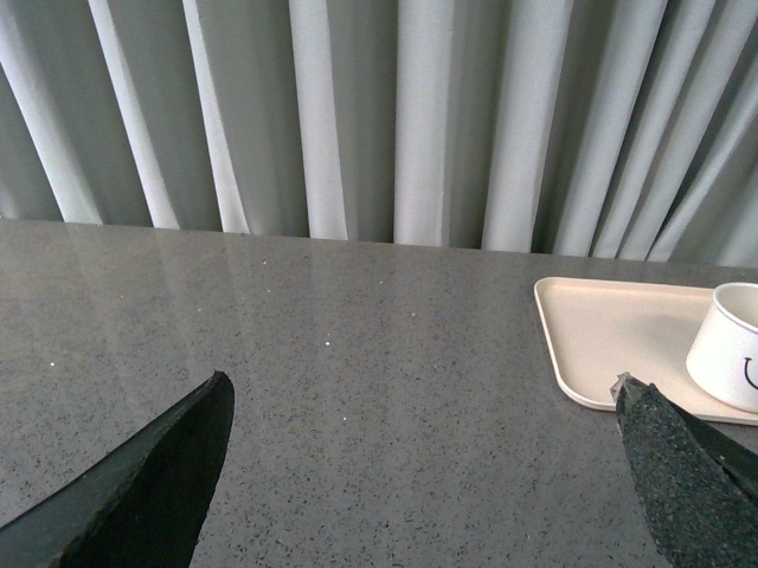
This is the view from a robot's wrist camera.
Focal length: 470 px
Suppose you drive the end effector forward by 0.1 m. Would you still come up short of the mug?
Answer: yes
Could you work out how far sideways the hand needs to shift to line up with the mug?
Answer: 0.287 m to the right
